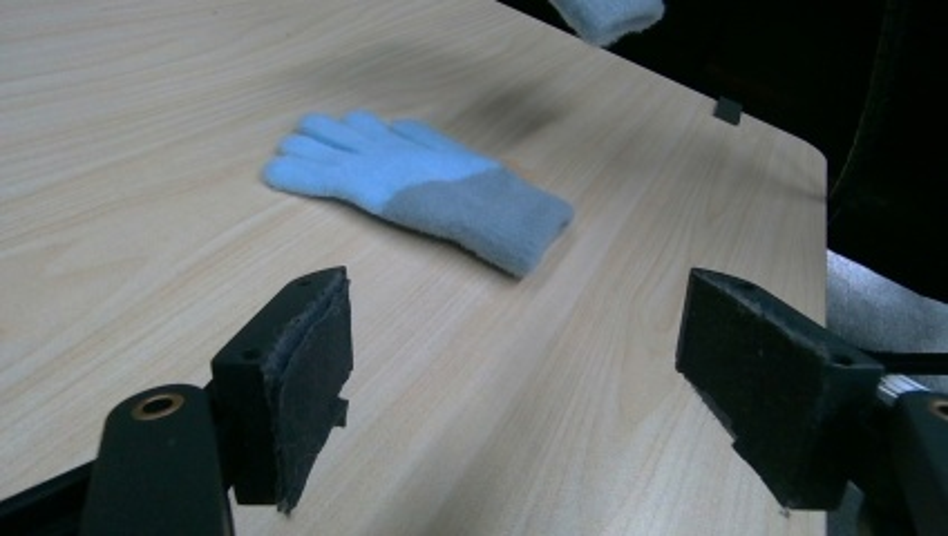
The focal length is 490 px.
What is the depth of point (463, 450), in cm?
14.5
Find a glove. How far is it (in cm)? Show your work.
Pixel: (392, 168)
Edges: (291, 134), (558, 231)
Apparent size = √((558 - 291)² + (231 - 134)²) = 284 px
Physical size ≈ 13.2 cm
Depth = focal length · physical size / apparent size = 490 · 13.2 / 284 = 22.8 cm
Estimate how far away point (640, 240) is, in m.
0.242
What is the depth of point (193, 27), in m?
0.288
